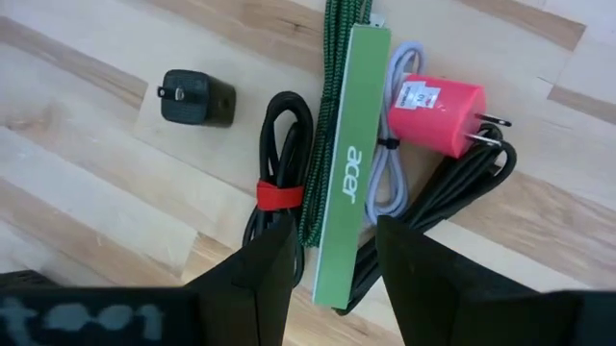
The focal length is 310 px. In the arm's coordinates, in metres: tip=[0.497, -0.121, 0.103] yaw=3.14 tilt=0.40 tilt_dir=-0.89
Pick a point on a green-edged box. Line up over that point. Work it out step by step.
Green-edged box: pixel (343, 168)
Going straight down, the gripper lands at: (347, 220)
Gap right in the picture ≈ -0.001 m
Gap up in the picture ≈ 0.022 m
Picture right, in the arm's axes = (cos(yaw), sin(yaw)) = (cos(3.14), sin(3.14)) = (-1.000, 0.002)
Picture up, in the arm's axes = (-sin(yaw), cos(yaw)) = (-0.002, -1.000)
Move = gap right · picture right + gap up · picture up = -0.001 · (-1.000, 0.002) + 0.022 · (-0.002, -1.000) = (0.001, -0.022) m
Target = tip + move = (0.497, -0.121) + (0.001, -0.022) = (0.498, -0.143) m
Length of the move = √(0.001² + (-0.022)²) = 0.022 m
Already lined up (within 0.02 m)? 0.022 ≥ 0.02, so no
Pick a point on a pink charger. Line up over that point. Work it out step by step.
Pink charger: pixel (435, 113)
Going straight down, the gripper lands at: (347, 220)
Gap right in the picture ≈ 0.039 m
Gap up in the picture ≈ 0.048 m
Picture right, in the arm's axes = (cos(yaw), sin(yaw)) = (cos(3.14), sin(3.14)) = (-1.000, 0.002)
Picture up, in the arm's axes = (-sin(yaw), cos(yaw)) = (-0.002, -1.000)
Move = gap right · picture right + gap up · picture up = 0.039 · (-1.000, 0.002) + 0.048 · (-0.002, -1.000) = (-0.039, -0.048) m
Target = tip + move = (0.497, -0.121) + (-0.039, -0.048) = (0.458, -0.169) m
Length of the move = √((-0.039)² + (-0.048)²) = 0.062 m
Already lined up (within 0.02 m)? 0.062 ≥ 0.02, so no
